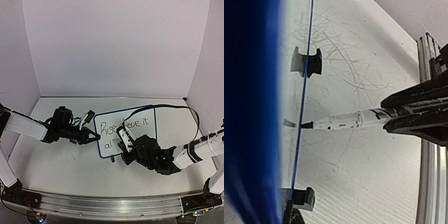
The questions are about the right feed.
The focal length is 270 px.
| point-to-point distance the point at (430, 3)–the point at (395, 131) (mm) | 577 |
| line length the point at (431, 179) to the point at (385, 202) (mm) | 115 |
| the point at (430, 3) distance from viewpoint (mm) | 625 |
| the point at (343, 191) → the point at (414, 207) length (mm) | 133 |
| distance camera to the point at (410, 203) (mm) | 341 |
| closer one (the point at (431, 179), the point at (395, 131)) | point at (395, 131) |
